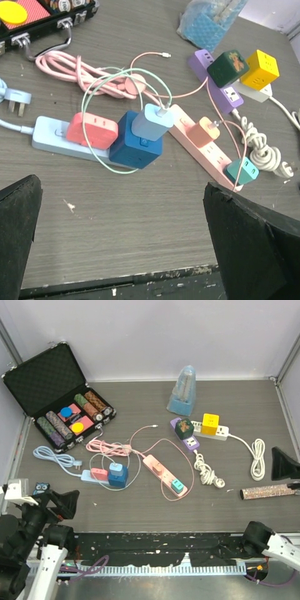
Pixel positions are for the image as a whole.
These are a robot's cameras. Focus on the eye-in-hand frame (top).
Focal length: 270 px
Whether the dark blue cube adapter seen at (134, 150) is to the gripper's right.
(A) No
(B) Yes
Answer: B
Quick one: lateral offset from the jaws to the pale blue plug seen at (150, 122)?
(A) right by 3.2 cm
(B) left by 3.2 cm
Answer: A
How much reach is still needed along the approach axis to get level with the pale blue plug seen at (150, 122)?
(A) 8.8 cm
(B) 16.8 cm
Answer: B
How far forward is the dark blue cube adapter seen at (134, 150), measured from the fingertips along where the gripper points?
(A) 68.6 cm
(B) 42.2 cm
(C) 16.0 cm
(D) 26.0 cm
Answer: C
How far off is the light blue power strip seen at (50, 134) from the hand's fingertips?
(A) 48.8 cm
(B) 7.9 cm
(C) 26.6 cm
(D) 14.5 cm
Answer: C
